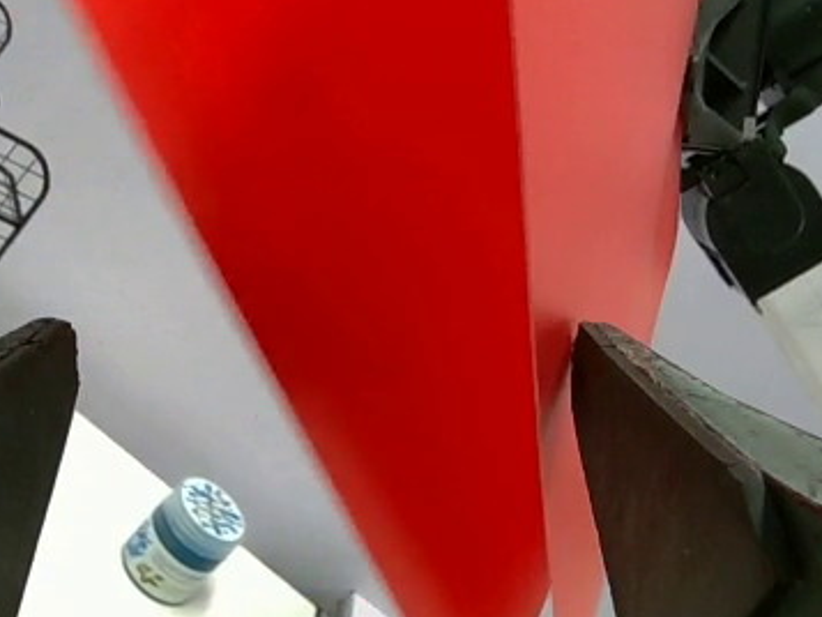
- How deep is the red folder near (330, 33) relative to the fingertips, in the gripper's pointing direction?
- Approx. 5 mm.
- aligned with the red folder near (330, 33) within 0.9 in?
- Nope.
